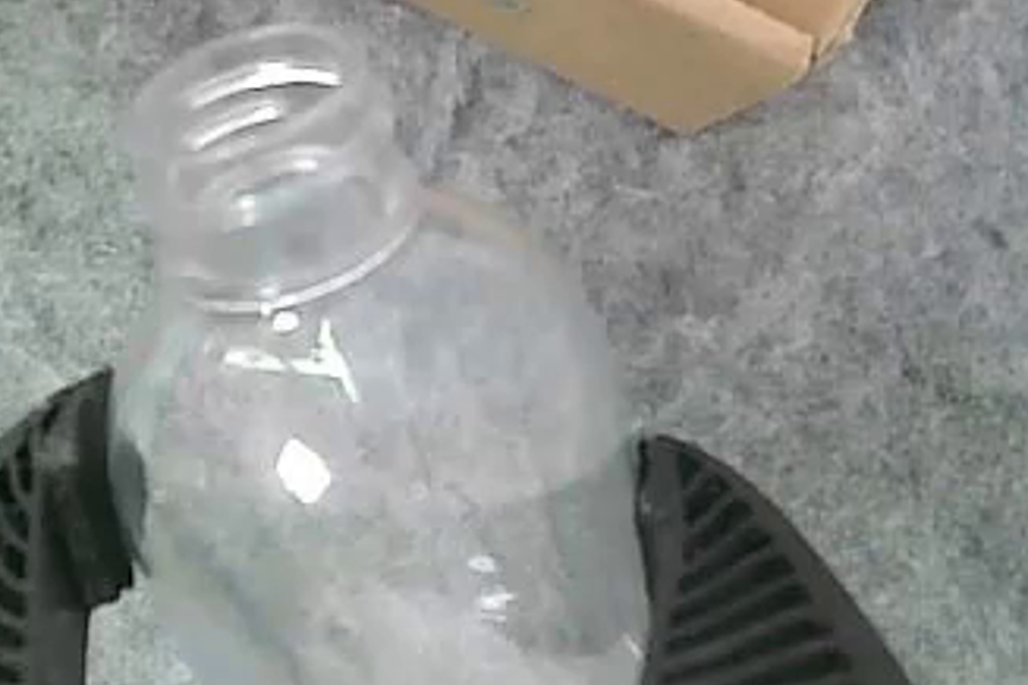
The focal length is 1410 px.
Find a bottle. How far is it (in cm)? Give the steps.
Location: (372, 469)
Endpoints: (121, 502), (633, 502)
Apparent span = 633 − 121 = 512 px
True span ≈ 4.5 cm
Depth = focal length × true span ÷ apparent span = 1410 × 4.5 ÷ 512 = 12.4 cm
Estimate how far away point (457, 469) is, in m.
0.12
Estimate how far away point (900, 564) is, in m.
0.22
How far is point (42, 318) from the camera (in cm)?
21.9
